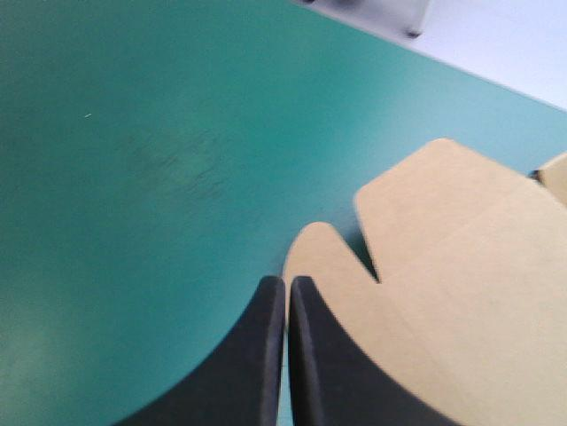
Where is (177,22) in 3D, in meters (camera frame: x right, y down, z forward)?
(-0.171, -0.277, 0.721)

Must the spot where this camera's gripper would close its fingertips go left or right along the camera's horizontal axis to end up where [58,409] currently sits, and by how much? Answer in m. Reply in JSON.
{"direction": "left", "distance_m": 0.198}

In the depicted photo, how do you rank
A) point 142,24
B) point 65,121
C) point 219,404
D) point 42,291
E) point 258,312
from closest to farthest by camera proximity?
point 219,404 < point 258,312 < point 42,291 < point 65,121 < point 142,24

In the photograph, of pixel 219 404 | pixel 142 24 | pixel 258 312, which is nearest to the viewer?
pixel 219 404

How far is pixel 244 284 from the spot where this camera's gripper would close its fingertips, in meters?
0.350

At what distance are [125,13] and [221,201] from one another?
1.349ft

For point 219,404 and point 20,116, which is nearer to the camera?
point 219,404

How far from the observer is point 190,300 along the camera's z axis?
1.479 ft

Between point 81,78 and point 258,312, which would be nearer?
point 258,312

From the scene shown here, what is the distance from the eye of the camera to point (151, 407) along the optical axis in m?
0.063

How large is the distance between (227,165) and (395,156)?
22.0 cm

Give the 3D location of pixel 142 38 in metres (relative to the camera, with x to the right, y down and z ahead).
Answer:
(-0.220, -0.241, 0.692)

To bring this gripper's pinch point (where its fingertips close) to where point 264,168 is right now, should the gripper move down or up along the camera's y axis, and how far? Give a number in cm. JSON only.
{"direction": "up", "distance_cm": 6.3}

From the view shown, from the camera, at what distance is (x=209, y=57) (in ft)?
2.213

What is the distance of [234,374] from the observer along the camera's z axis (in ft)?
0.240

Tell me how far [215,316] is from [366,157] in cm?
27.9

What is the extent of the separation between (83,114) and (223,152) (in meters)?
0.200

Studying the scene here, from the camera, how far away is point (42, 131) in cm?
57.5

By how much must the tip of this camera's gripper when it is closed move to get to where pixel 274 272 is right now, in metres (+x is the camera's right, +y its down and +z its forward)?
(-0.010, 0.054, 0.351)

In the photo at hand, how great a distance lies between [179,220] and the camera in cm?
50.6

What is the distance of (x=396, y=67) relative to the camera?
68.0cm

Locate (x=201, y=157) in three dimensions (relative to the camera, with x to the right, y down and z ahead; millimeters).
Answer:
(-104, -45, 562)

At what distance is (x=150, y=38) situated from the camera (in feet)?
2.274

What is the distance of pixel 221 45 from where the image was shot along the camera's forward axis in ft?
2.272

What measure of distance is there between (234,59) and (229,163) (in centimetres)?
20.3

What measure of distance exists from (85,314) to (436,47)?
1.294 metres

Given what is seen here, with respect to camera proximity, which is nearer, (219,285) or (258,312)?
(258,312)
